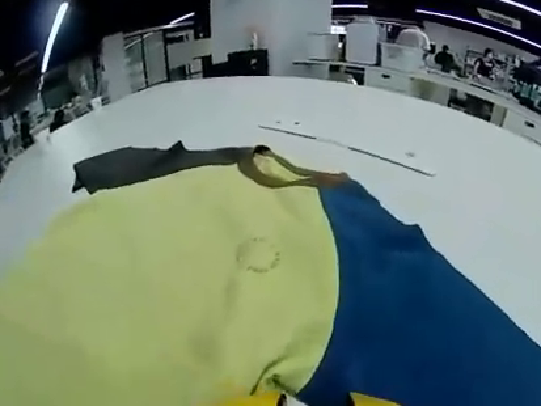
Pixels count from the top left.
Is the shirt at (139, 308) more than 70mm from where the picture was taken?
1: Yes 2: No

1

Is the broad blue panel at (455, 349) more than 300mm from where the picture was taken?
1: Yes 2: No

2

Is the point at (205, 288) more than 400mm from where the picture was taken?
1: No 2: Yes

1

